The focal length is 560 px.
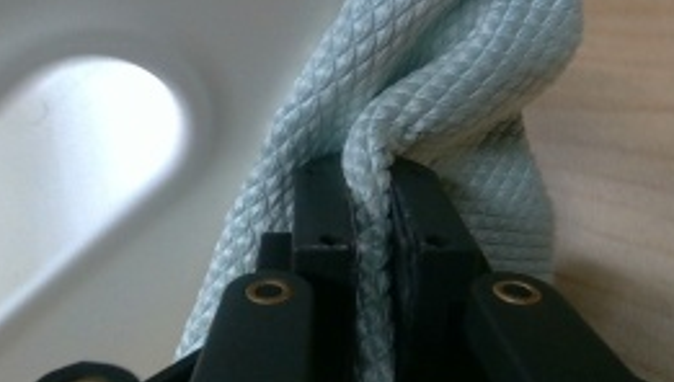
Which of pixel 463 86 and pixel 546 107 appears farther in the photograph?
pixel 546 107

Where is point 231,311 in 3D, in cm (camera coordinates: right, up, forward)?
(-1.3, -1.4, 6.7)

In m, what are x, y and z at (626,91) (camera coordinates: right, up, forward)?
(0.078, 0.027, 0.156)

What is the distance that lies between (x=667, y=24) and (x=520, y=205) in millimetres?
84

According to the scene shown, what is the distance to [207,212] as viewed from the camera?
21.7cm

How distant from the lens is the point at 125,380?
0.06 m

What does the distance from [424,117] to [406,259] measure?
0.095 ft

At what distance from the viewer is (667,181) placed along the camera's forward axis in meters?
0.14

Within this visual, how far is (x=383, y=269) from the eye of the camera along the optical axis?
86 millimetres

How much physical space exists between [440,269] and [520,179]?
4.9 centimetres

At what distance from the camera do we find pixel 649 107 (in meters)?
0.15

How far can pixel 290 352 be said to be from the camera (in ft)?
0.20

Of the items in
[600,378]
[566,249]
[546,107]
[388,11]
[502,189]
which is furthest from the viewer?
[546,107]

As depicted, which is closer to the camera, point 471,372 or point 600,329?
point 471,372

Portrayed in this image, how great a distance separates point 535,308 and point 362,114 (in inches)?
1.74

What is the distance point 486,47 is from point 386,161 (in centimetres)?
2.6

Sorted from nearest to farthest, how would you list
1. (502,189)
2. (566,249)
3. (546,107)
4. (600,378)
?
(600,378) < (502,189) < (566,249) < (546,107)

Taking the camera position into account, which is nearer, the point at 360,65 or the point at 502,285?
the point at 502,285

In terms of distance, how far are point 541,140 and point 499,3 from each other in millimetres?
73

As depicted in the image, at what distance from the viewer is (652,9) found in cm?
16.4

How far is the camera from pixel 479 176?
11.3 centimetres

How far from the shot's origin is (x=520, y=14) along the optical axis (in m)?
0.10

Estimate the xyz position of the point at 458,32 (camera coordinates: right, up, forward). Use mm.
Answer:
(21, 28, 99)
